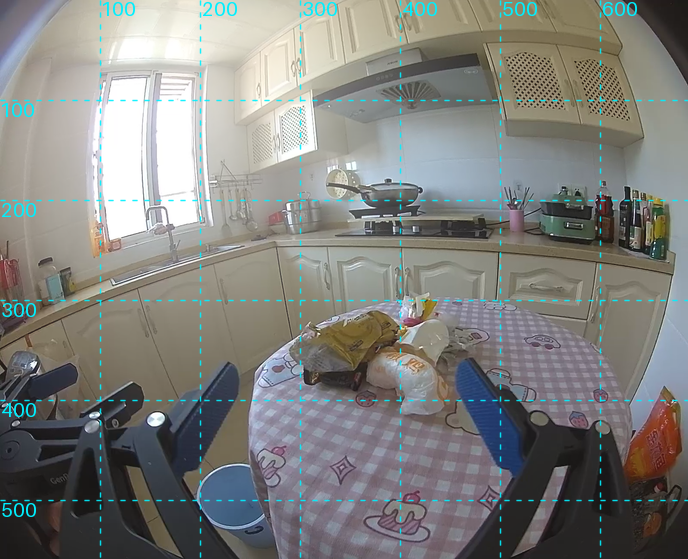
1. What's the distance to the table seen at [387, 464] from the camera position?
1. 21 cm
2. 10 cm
1. 21 cm
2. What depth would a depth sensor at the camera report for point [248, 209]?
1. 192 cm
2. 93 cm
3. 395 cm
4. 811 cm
1. 192 cm
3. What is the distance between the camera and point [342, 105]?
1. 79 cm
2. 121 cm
2. 121 cm
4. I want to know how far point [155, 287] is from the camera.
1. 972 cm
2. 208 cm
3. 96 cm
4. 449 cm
3. 96 cm
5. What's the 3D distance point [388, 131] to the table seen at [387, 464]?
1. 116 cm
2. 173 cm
2. 173 cm
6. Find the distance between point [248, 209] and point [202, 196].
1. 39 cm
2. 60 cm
1. 39 cm
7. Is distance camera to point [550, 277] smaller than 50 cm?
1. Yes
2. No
2. No
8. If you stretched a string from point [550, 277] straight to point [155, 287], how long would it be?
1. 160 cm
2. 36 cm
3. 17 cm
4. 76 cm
1. 160 cm
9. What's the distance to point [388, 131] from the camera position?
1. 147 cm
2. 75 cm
1. 147 cm
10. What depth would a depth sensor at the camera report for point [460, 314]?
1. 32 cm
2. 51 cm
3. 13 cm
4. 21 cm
2. 51 cm
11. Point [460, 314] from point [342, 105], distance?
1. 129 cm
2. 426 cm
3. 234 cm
1. 129 cm
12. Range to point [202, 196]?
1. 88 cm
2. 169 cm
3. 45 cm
2. 169 cm
